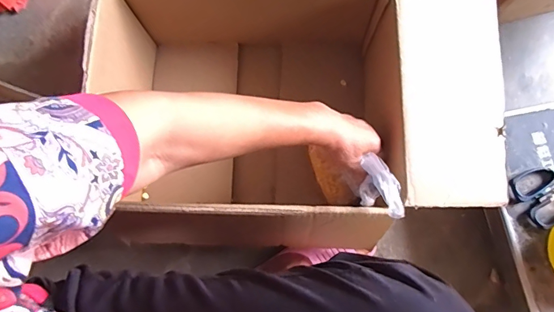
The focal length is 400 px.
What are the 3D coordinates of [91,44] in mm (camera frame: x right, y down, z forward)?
(-237, -144, 530)

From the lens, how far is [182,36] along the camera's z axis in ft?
2.258

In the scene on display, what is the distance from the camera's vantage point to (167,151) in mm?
319

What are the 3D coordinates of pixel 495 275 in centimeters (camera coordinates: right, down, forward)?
(35.3, 19.0, 63.6)

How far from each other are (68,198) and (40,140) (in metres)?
0.035

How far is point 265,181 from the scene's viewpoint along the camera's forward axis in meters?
0.685

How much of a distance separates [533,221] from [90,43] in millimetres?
653

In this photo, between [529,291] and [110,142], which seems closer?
[110,142]

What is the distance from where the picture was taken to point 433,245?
66.8 cm

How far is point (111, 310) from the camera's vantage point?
1.156 feet

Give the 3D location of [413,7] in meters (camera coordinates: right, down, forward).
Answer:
(0.181, -0.196, 0.517)

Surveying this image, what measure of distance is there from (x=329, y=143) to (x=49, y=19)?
60.5cm

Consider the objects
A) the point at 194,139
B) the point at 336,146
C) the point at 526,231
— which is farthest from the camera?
the point at 526,231

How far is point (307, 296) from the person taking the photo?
27.9 centimetres

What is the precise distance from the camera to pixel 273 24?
645 millimetres

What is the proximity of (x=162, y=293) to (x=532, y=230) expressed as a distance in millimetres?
509

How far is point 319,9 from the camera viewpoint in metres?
0.589

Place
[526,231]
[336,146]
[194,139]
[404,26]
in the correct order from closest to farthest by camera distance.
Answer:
[194,139] → [336,146] → [404,26] → [526,231]

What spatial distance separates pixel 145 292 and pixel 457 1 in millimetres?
514

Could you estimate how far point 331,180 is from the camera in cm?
61.1

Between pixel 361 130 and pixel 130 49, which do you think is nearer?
pixel 361 130

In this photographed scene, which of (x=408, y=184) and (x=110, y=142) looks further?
(x=408, y=184)

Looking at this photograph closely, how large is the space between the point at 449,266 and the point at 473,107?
28.4cm
